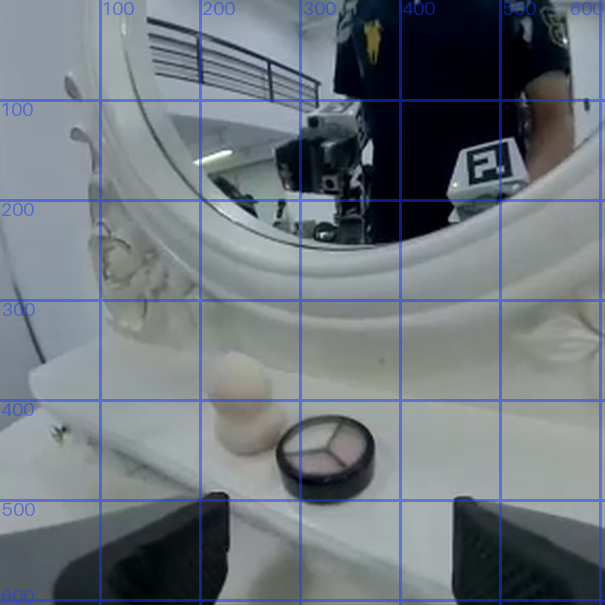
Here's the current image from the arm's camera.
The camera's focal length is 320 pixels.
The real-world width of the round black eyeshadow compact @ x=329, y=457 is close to 0.05 meters.
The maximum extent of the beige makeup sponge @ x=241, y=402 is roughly 0.06 meters.
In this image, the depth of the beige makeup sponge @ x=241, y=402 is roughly 0.17 meters.
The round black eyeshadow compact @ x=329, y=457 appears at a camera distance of 0.15 meters.
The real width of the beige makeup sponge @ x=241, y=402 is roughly 0.03 meters.
